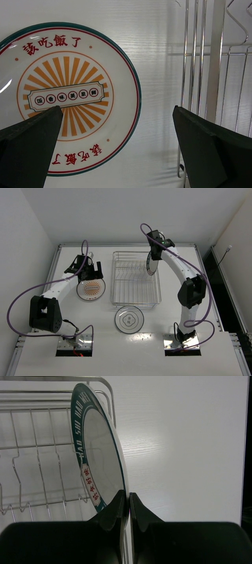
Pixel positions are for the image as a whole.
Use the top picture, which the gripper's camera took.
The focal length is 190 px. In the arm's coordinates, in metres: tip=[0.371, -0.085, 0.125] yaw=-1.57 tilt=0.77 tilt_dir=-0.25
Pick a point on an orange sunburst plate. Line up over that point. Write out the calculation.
Orange sunburst plate: at (58, 97)
Where the gripper would land: (100, 89)
Offset right in the picture: about -0.055 m
Offset up in the picture: about -0.009 m
Picture right, in the arm's axes = (cos(yaw), sin(yaw)) = (cos(-1.57), sin(-1.57)) = (0.001, -1.000)
Picture up, in the arm's axes = (-sin(yaw), cos(yaw)) = (1.000, 0.001)
Move = offset right * picture right + offset up * picture up = -0.055 * (0.001, -1.000) + (-0.009) * (1.000, 0.001) = (-0.009, 0.055) m
Goal = tip + move = (0.371, -0.085) + (-0.009, 0.055) = (0.362, -0.030) m
Distance to move = sqrt((-0.009)^2 + 0.055^2) = 0.056 m
Already lined up (within 0.02 m)? 0.056 >= 0.02, so no
